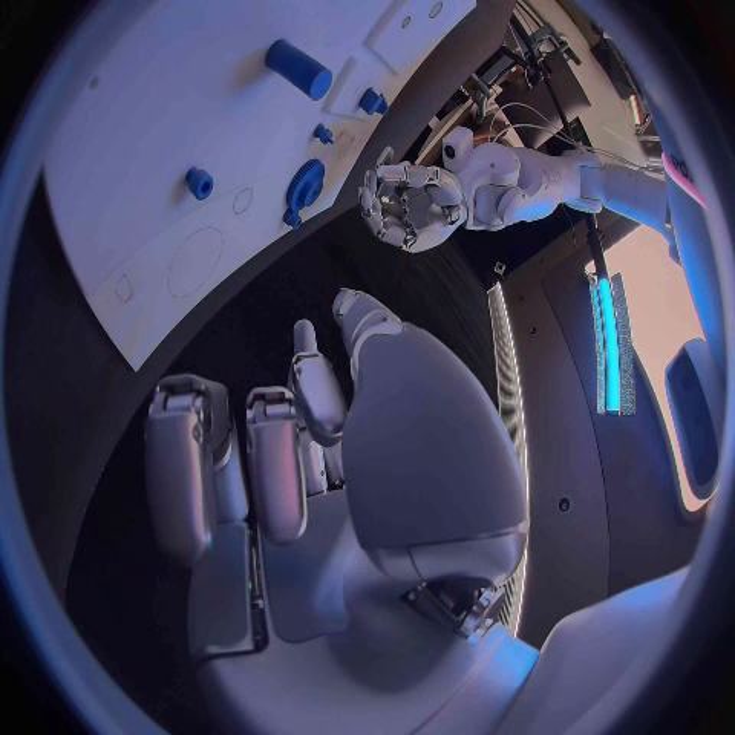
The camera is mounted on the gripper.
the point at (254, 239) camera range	0.203 metres
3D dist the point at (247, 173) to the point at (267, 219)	0.073 metres
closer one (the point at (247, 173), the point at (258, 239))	the point at (247, 173)
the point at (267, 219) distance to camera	0.199 metres
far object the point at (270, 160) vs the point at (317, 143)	the point at (317, 143)
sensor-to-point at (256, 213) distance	0.175 metres
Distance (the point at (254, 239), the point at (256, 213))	0.032 metres
